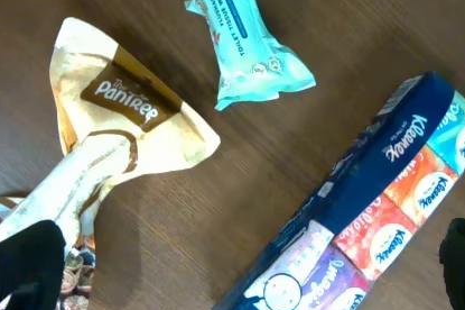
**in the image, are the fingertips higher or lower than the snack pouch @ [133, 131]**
The fingertips are lower in the image.

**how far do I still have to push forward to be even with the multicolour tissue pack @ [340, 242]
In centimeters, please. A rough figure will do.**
13 cm along the approach axis.

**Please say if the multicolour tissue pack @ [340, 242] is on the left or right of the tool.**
From what I can see, right.

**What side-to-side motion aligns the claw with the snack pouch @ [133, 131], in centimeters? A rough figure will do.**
Close to 10 cm to the left.

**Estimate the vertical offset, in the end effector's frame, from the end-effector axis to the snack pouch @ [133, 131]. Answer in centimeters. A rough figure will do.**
In the gripper frame, the vertical correction needed to align with the snack pouch @ [133, 131] is 6 cm down.

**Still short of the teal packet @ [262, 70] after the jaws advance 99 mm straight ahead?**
Yes.

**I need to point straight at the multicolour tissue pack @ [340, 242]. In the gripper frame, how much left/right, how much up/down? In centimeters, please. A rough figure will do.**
It's 5 cm to the right and 13 cm down.

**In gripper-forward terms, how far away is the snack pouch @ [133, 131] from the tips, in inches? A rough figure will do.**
Close to 7 in.

